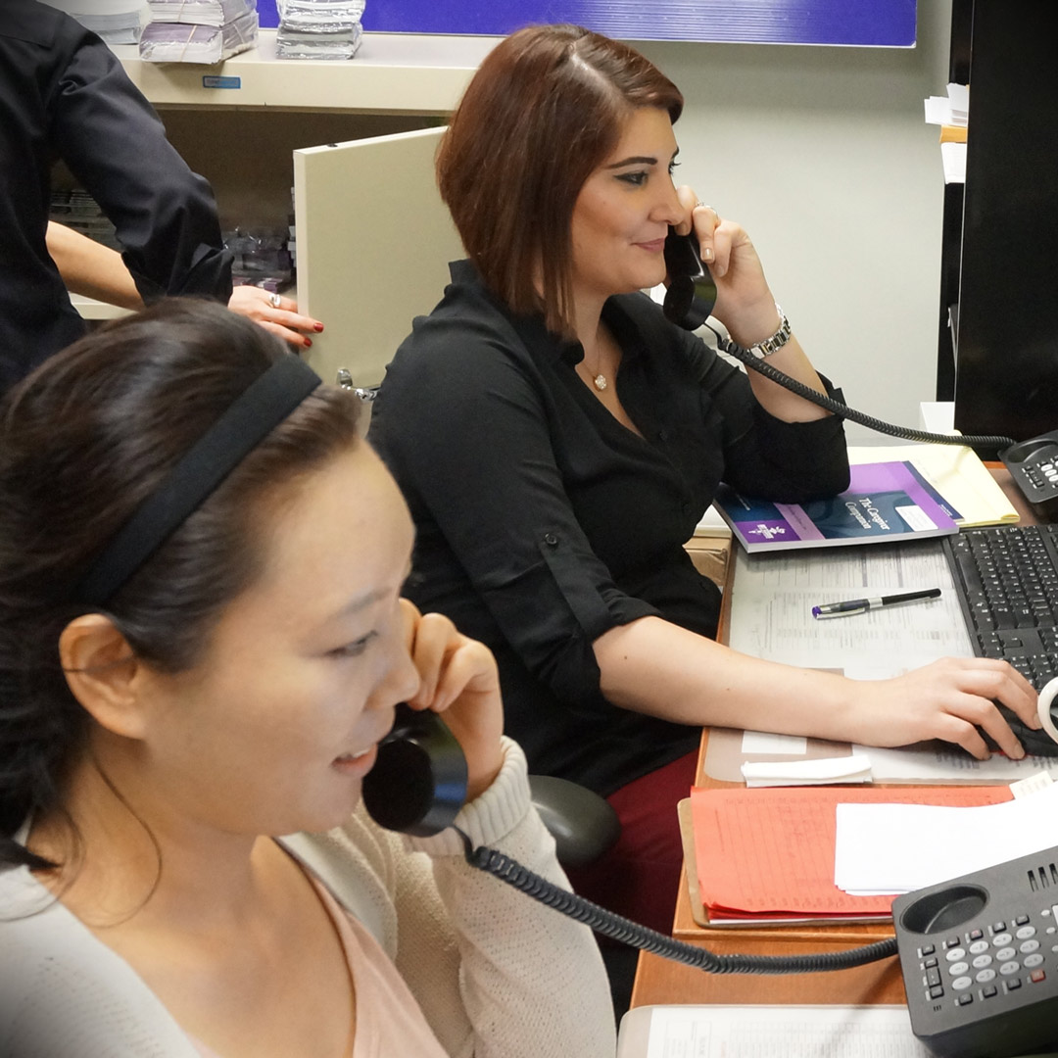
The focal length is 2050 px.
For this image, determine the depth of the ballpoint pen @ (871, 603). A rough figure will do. about 2.0 m
